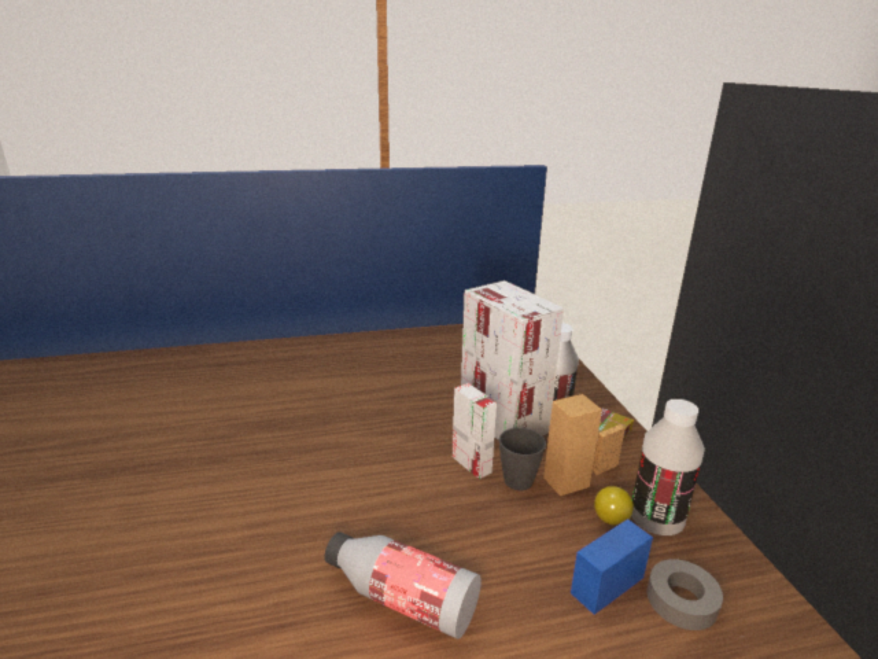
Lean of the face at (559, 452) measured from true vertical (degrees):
1°
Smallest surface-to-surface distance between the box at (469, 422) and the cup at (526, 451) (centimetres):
0.7cm
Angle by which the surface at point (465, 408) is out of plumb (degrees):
0°
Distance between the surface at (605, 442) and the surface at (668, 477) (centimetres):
10.7cm
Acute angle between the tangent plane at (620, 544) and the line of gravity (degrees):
90°
